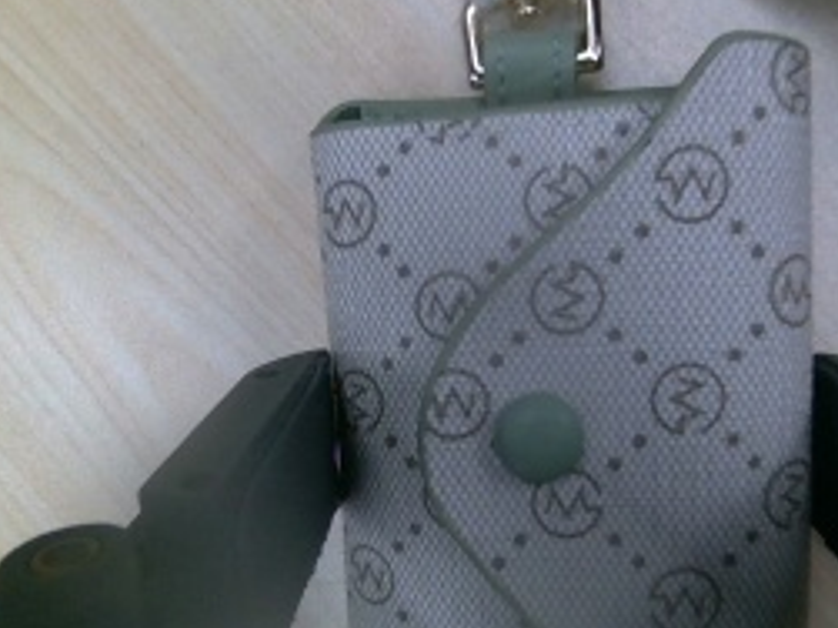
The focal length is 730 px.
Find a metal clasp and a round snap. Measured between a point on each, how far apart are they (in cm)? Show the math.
Metal clasp: pixel (525, 21), depth ≈ 9.7 cm
Round snap: pixel (539, 439), depth ≈ 8.5 cm
Difference across the image ≈ 5.5 cm
Depth difference = 9.7 - 8.5 = 1.2 cm
Straight-line distance = √(difference across the image² + depth difference²) = √(5.5² + 1.2²) = 5.6 cm
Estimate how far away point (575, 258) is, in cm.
8.2
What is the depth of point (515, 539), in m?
0.09
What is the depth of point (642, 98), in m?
0.09
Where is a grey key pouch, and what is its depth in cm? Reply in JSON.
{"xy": [572, 405], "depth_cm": 8.5}
